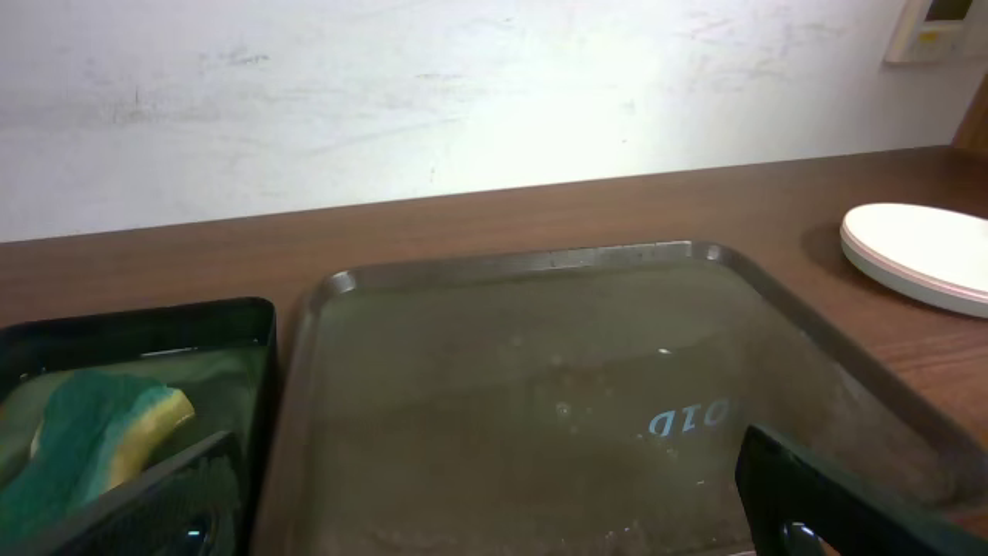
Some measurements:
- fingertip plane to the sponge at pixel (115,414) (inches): 5.9
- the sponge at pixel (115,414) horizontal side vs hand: left
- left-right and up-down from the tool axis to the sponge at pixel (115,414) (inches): 8.6 to the left; 4.9 down
